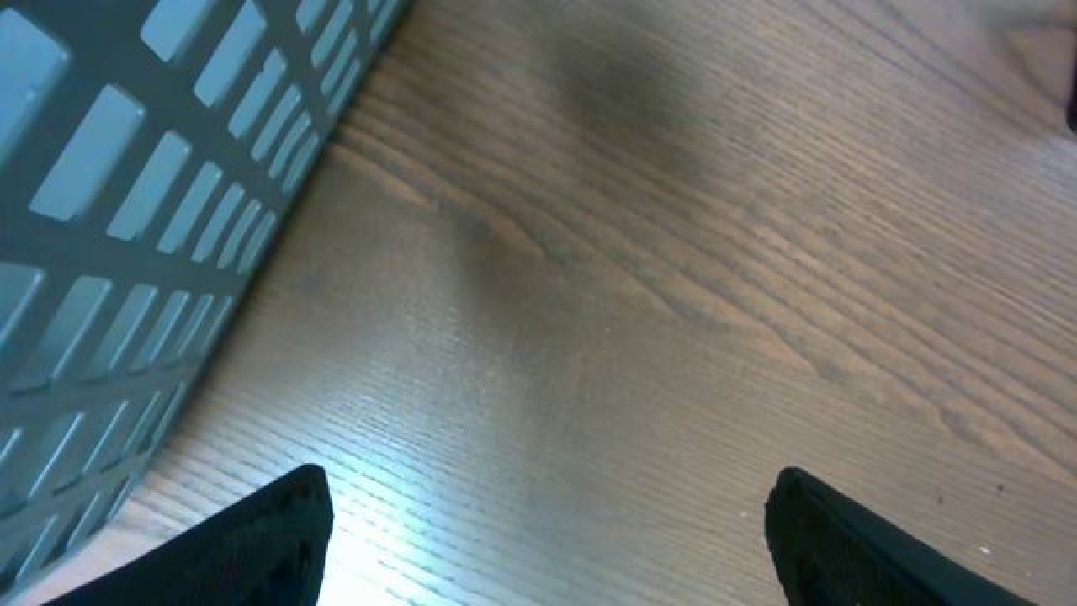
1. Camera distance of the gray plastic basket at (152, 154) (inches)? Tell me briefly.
4.6 in, roughly.
